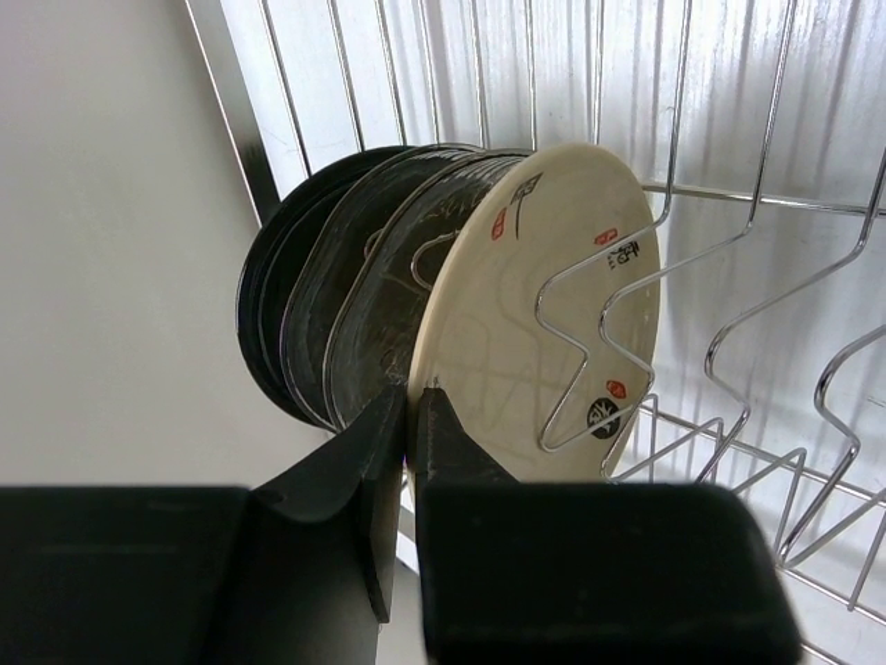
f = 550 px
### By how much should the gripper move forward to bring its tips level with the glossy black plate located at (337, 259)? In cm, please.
6.9 centimetres.

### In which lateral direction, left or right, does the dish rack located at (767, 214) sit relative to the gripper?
Right.

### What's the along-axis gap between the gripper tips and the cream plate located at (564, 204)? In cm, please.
5.3 centimetres.

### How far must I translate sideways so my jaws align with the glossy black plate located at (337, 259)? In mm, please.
Left: 31 millimetres.

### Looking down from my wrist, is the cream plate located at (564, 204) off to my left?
Nope.

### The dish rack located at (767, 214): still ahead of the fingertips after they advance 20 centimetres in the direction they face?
Nope.

